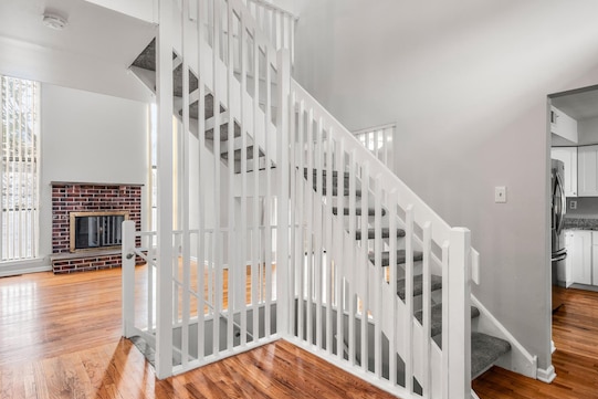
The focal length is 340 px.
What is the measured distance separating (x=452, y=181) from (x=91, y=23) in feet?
9.41

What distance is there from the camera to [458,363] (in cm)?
172

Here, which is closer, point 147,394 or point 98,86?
point 147,394

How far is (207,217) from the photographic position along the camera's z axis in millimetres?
6950

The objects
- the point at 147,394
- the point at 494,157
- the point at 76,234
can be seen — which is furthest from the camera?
the point at 76,234

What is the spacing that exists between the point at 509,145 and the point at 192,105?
8.66ft

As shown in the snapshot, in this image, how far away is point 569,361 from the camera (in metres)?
2.46

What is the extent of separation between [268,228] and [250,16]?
1.74 metres

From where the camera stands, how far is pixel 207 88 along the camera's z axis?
8.65 ft

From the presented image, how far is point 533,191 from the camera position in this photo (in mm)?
2287

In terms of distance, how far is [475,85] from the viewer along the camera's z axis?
2.60 meters

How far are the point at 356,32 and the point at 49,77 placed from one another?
3058 mm

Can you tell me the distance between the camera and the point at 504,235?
8.00ft

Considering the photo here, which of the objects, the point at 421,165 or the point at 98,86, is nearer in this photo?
the point at 421,165

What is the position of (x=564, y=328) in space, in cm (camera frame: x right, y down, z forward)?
(258, 125, 316)

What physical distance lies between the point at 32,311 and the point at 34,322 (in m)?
0.46

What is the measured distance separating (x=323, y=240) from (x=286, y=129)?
3.24 ft

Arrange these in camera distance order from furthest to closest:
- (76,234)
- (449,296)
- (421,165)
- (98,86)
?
(76,234) → (98,86) → (421,165) → (449,296)

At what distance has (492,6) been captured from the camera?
2.49 meters

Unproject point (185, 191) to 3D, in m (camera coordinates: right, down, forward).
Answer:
(-0.76, -0.05, 2.34)

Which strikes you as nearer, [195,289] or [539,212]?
[539,212]

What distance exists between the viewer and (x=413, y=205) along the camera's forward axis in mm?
1977

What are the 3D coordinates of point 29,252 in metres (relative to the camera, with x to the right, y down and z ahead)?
(-4.40, 0.87, 5.87)
